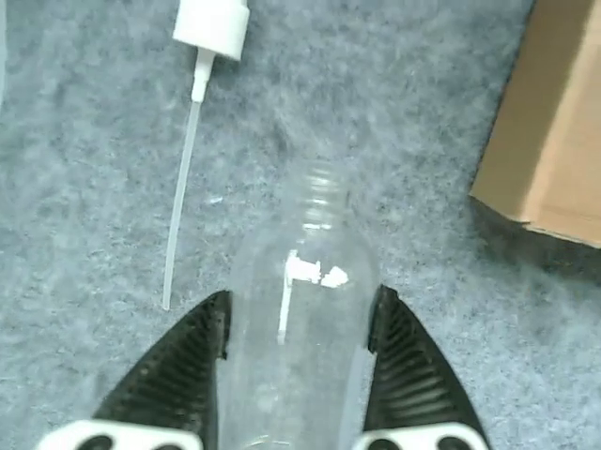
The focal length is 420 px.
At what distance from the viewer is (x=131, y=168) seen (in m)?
0.167

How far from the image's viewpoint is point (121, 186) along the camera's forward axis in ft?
0.554

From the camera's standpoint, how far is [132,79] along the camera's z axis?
0.515ft

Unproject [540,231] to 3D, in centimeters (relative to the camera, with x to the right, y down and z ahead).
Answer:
(7.1, 0.2, 13.2)

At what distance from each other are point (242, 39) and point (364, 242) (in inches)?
3.52

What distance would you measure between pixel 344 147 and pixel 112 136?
8.9 centimetres

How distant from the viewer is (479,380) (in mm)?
195

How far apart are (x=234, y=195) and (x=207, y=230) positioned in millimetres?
19

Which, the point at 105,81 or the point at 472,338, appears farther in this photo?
the point at 472,338

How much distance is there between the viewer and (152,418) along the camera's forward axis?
0.078m

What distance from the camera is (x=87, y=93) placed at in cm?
15.9

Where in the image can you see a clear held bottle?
(297,328)

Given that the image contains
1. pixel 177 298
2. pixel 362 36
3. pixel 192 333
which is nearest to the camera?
pixel 192 333

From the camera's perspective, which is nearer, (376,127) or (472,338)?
(376,127)

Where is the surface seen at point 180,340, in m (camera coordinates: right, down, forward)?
(-0.031, 0.027, 0.100)

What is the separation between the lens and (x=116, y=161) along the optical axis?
0.166m

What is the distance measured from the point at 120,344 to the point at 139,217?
6.1 cm

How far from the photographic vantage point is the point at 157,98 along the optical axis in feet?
0.521
